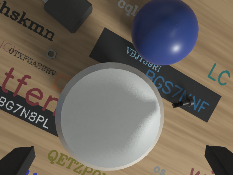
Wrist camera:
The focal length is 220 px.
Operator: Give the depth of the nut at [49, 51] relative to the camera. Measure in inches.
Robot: 9.2in, roughly.
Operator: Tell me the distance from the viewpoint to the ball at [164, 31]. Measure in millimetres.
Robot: 188mm from the camera.
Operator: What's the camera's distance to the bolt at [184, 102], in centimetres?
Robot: Somewhere near 25.5cm.
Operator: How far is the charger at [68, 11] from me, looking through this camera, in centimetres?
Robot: 21.8cm from the camera.
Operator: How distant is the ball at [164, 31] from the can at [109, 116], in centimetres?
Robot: It's about 9.4cm.
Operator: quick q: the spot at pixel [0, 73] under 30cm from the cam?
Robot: yep
